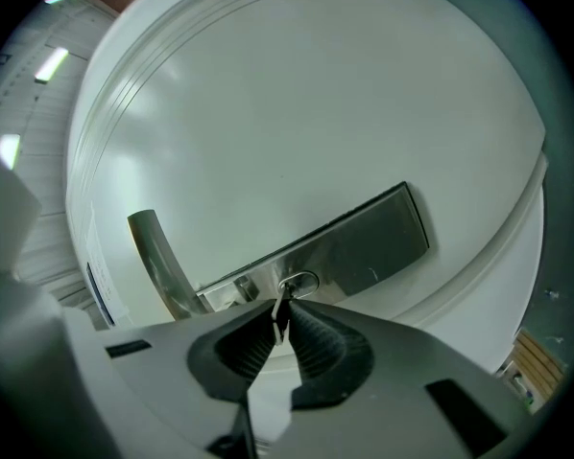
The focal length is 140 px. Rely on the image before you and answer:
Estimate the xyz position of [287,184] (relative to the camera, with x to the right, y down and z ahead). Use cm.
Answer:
(0.1, -4.3, 13.5)

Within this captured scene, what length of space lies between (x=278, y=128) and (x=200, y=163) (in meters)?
0.100

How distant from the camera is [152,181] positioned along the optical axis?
163 mm

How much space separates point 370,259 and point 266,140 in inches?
6.05

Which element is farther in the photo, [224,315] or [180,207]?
[180,207]

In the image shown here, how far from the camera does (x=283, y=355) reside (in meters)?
0.155

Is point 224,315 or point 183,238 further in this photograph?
point 183,238

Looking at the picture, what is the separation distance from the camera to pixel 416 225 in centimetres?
11.4

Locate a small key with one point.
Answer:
[280, 298]

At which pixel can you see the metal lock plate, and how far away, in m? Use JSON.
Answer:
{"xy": [357, 241], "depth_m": 0.123}

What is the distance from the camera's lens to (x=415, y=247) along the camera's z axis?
11.6 cm

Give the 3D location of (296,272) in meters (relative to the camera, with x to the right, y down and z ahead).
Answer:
(0.009, 0.041, 0.134)

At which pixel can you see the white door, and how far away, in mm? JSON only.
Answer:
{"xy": [290, 131], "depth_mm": 128}

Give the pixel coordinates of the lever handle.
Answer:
[155,261]

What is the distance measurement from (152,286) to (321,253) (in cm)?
27.6

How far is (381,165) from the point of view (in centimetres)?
11.8

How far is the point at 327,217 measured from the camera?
132mm

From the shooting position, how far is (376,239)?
12.0 centimetres

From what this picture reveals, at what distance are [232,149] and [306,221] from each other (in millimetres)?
112

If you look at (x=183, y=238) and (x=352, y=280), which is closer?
(x=352, y=280)

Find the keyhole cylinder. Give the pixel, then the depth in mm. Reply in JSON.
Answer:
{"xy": [301, 282], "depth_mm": 134}

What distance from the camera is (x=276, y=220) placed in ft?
0.462
